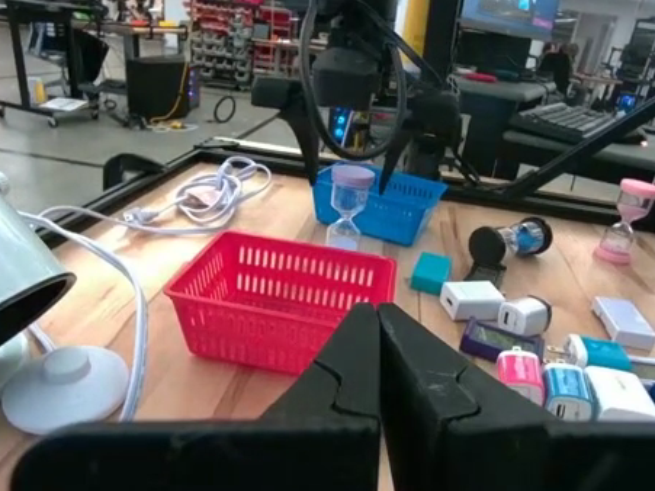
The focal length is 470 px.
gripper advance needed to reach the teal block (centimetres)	35.5
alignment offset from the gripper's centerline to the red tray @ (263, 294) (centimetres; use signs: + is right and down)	(-7.6, 13.1)
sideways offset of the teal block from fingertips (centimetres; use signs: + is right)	9.0
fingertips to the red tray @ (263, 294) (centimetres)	31.6
